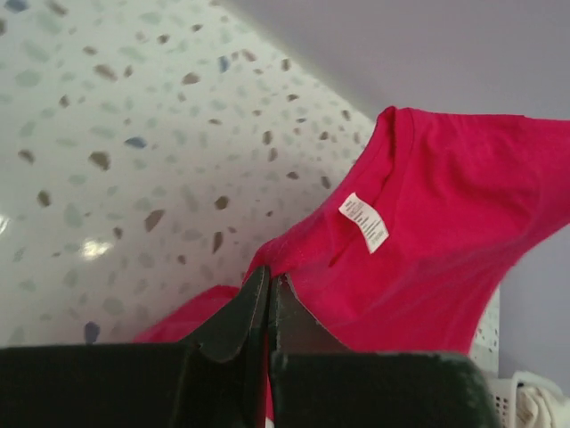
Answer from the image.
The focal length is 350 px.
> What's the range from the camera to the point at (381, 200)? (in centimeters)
20.6 centimeters
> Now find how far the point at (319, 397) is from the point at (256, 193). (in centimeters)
40.4 centimeters
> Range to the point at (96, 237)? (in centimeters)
31.5 centimeters
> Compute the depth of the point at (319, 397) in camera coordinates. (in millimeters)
31 millimeters
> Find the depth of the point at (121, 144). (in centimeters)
33.8 centimeters
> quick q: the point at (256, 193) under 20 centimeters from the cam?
No
